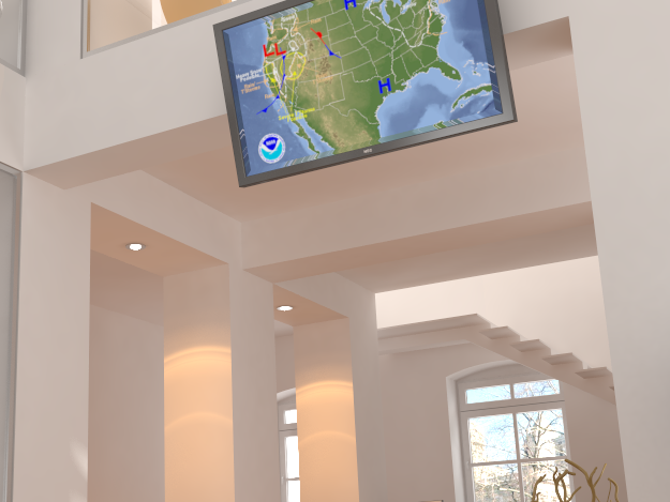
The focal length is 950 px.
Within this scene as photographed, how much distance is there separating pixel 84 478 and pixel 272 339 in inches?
105

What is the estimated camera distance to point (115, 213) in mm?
6259

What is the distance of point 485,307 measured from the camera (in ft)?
35.5

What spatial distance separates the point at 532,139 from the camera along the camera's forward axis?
6.49 m

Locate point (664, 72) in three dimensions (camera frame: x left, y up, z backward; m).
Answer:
(-1.34, 0.73, -4.00)

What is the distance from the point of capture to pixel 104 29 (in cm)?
553

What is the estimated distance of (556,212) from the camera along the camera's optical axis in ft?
22.0

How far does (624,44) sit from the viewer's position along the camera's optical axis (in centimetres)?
410

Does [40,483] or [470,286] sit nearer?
[40,483]

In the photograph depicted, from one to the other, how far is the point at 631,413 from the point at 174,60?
3.02m

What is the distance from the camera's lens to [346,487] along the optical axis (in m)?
8.94

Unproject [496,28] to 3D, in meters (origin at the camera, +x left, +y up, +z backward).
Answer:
(-0.69, 0.96, -4.19)

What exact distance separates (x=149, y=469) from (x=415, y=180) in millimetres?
5109

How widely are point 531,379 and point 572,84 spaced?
559 cm

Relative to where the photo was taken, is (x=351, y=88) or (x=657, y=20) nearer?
(x=657, y=20)

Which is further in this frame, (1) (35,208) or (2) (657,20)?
(1) (35,208)

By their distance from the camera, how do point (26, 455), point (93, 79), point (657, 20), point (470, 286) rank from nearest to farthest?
1. point (657, 20)
2. point (26, 455)
3. point (93, 79)
4. point (470, 286)

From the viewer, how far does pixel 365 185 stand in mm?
7125

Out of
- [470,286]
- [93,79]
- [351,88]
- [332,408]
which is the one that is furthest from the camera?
[470,286]

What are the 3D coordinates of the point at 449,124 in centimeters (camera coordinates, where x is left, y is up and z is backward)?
(-51, 56, -429)

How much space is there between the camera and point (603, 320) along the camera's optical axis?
10.2m

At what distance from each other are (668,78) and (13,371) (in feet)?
11.8

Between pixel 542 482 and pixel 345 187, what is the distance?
6554 millimetres
